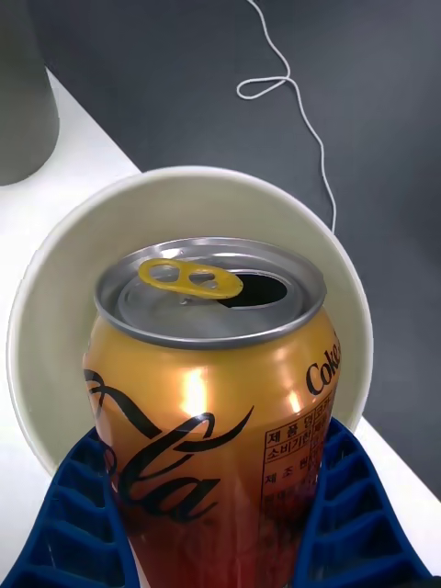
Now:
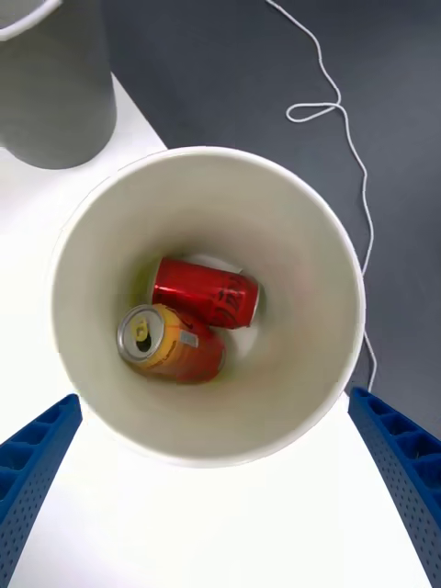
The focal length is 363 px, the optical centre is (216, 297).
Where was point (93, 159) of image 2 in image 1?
[39, 170]
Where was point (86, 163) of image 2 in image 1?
[33, 175]
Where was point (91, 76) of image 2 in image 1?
[25, 81]
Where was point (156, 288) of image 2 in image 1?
moved
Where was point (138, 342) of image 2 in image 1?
moved
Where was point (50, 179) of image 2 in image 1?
out of view
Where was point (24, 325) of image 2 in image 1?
out of view
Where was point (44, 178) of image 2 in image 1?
out of view
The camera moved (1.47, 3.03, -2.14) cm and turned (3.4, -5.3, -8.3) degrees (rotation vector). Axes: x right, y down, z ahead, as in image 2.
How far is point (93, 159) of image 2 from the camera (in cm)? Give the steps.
Match in image 1: (39, 170)
Lens distortion: small
Without the rotation = (39, 170) rotated by (-3.4, 5.3, 8.3) degrees = (99, 177)
Parallax in y = 177 - 159 = 18 px
Pixels from centre = 177 - 297 = -120 px
Depth = (focal length * move down - pixels from centre * move ahead) / parallax = (363 * 3.03 - (-120) * (-2.14)) / 18 = (1099.89 - 256.8) / 18 = 843.09 / 18 = 46.8 cm
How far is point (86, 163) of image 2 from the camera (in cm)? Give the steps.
Match in image 1: (33, 175)
Lens distortion: small
Without the rotation = (33, 175) rotated by (-3.4, 5.3, 8.3) degrees = (93, 181)
Parallax in y = 181 - 163 = 18 px
Pixels from centre = 181 - 297 = -116 px
Depth = (focal length * move down - pixels from centre * move ahead) / parallax = (363 * 3.03 - (-116) * (-2.14)) / 18 = (1099.89 - 248.24) / 18 = 851.65 / 18 = 47.3 cm
